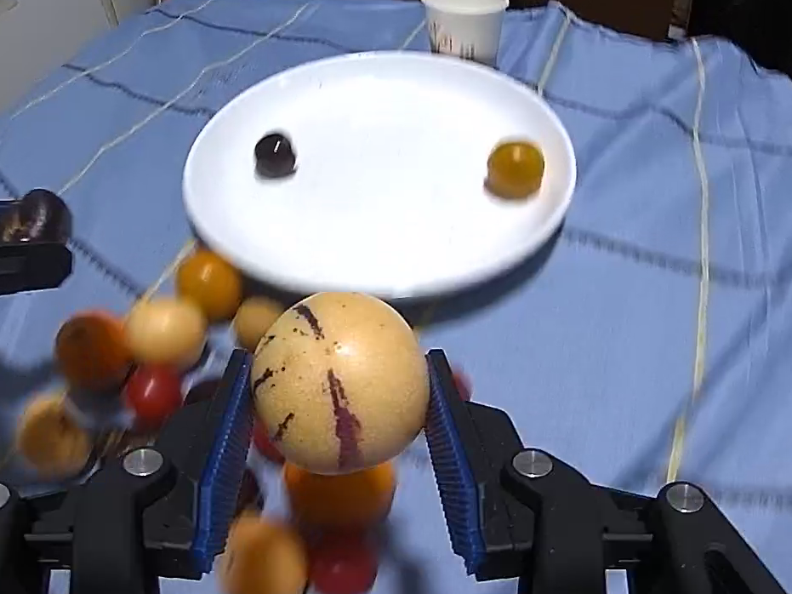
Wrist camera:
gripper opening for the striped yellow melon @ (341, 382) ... 3.7 centimeters
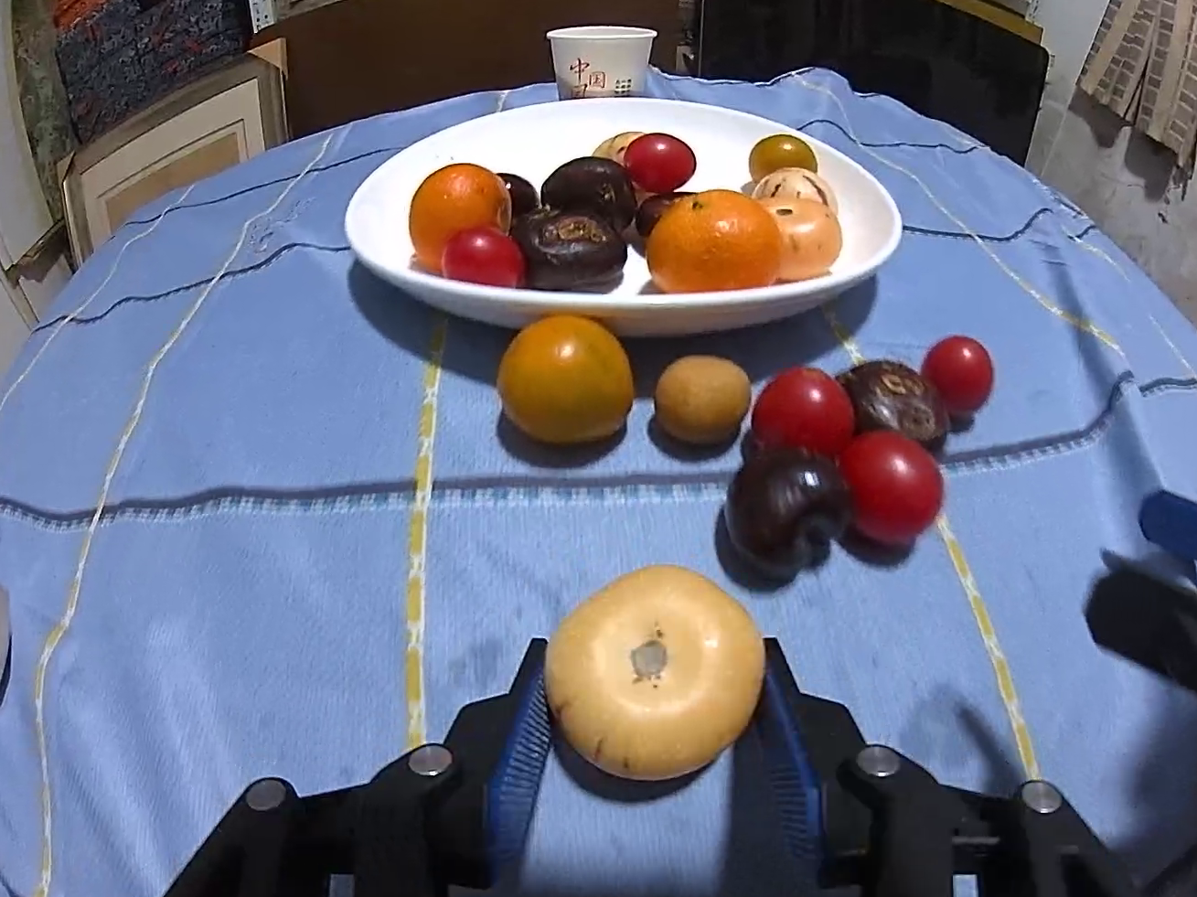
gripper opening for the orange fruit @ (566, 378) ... 3.7 centimeters
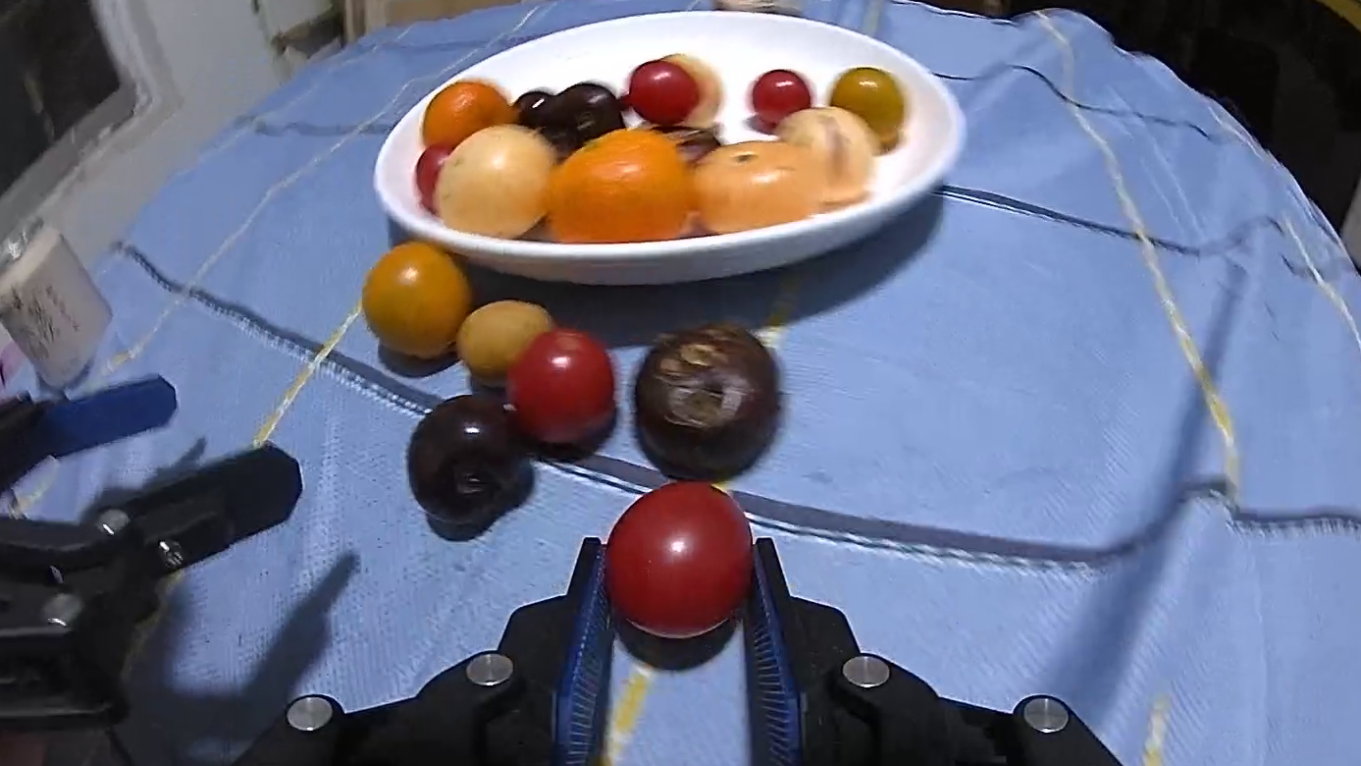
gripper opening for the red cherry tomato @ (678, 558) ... 2.7 centimeters
